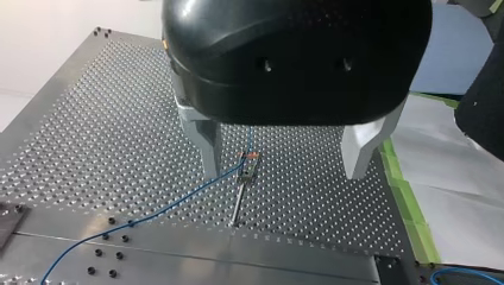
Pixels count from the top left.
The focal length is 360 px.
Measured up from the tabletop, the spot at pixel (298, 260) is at 0.0 centimetres.
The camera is 50.4 centimetres above the tabletop.
